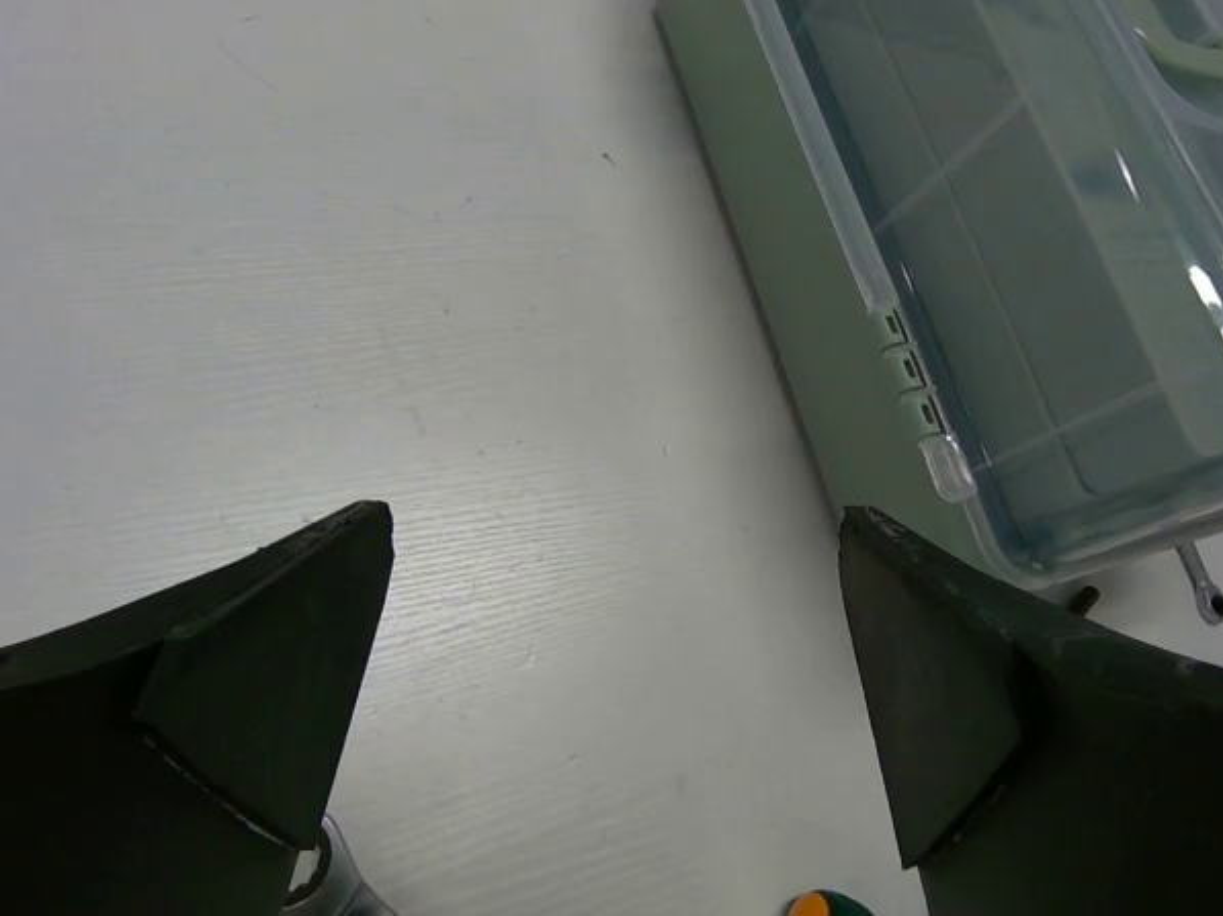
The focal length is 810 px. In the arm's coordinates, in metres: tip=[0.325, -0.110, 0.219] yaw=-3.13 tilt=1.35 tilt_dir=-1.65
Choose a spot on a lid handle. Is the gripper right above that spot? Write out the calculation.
Lid handle: pixel (1217, 60)
Spot straight below the gripper: (445, 682)
Offset right in the picture ≈ 0.225 m
Offset up in the picture ≈ 0.201 m
Picture right, in the arm's axes = (cos(yaw), sin(yaw)) = (cos(-3.13), sin(-3.13)) = (-1.000, -0.012)
Picture up, in the arm's axes = (-sin(yaw), cos(yaw)) = (0.012, -1.000)
Move = offset right × picture right + offset up × picture up = 0.225 × (-1.000, -0.012) + 0.201 × (0.012, -1.000) = (-0.223, -0.204) m
Goal = tip + move = (0.325, -0.110) + (-0.223, -0.204) = (0.102, -0.314) m
Length of the move = √((-0.223)² + (-0.204)²) = 0.302 m
Lined up (within 0.02 m)? 0.302 ≥ 0.02, so no
